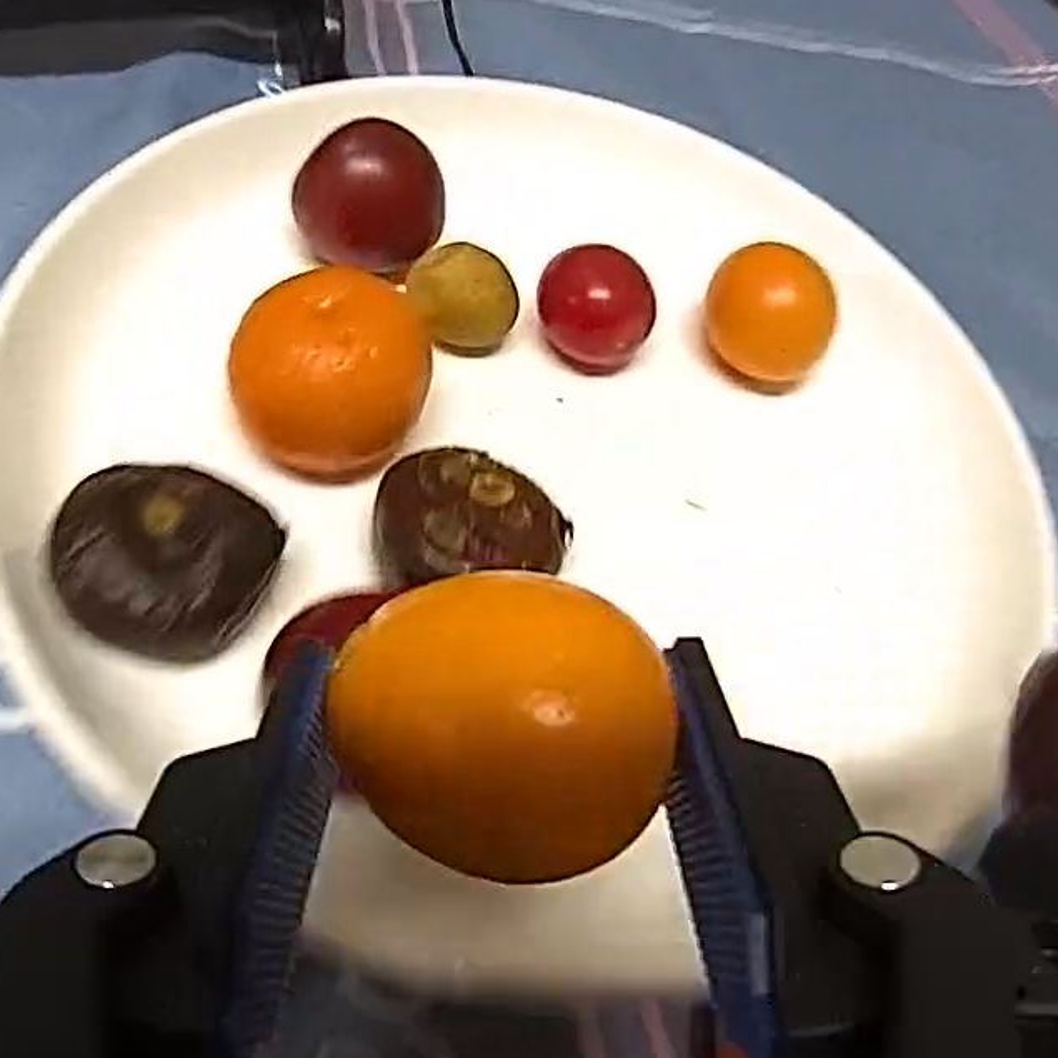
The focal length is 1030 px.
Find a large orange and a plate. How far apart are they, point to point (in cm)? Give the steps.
Large orange: pixel (504, 715), depth ~ 9.5 cm
Plate: pixel (855, 533), depth ~ 25.3 cm
Difference in the image plane ~ 9.3 cm
Depth difference = 25.3 - 9.5 = 15.8 cm
Total distance = sqrt(difference in the image plane**2 + depth difference**2) = sqrt(9.3**2 + 15.8**2) = 18.3 cm
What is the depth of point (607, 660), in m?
0.100
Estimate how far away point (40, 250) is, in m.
0.225
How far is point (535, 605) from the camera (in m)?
0.103
